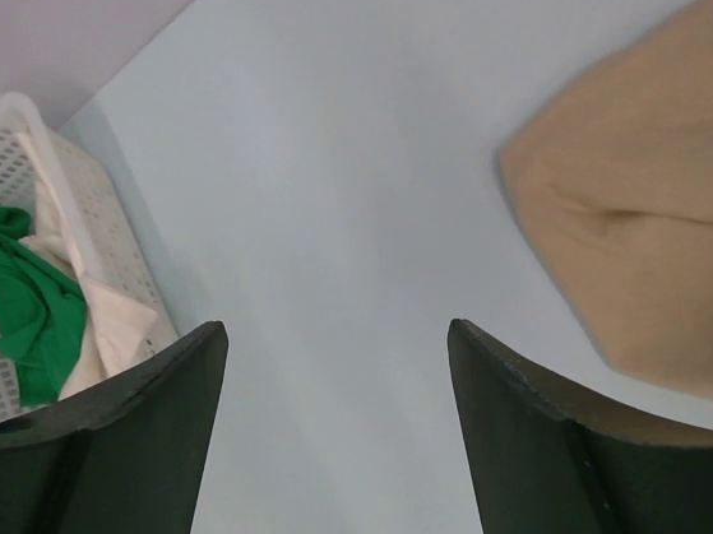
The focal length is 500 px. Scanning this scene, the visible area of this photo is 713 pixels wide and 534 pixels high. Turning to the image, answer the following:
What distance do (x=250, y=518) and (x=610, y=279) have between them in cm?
35.0

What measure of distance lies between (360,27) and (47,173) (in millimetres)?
284

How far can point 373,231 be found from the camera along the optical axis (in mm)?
406

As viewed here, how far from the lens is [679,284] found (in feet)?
1.067

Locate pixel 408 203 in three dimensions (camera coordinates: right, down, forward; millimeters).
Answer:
(41, -50, 397)

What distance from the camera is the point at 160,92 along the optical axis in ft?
1.616

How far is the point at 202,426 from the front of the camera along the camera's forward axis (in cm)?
12.4

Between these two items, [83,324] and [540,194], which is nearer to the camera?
[540,194]

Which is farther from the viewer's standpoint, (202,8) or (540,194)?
(202,8)

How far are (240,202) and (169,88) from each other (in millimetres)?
148

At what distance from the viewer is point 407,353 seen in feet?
1.279

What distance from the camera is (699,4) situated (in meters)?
0.330

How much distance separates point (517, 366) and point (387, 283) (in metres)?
0.295

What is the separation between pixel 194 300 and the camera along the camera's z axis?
0.464 meters

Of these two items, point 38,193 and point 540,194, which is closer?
point 540,194

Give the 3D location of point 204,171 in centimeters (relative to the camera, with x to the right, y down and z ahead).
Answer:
(-14.4, -9.1, 46.8)

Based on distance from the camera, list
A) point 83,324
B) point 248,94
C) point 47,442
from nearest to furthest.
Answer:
point 47,442 → point 83,324 → point 248,94

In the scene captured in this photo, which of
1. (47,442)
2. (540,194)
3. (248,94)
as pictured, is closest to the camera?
(47,442)

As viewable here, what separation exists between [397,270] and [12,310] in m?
0.374

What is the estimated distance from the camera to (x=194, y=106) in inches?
18.78

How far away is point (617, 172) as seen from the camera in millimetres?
338

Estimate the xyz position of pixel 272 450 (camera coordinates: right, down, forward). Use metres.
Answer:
(-0.073, 0.159, 0.426)

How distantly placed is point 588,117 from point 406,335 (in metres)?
0.203
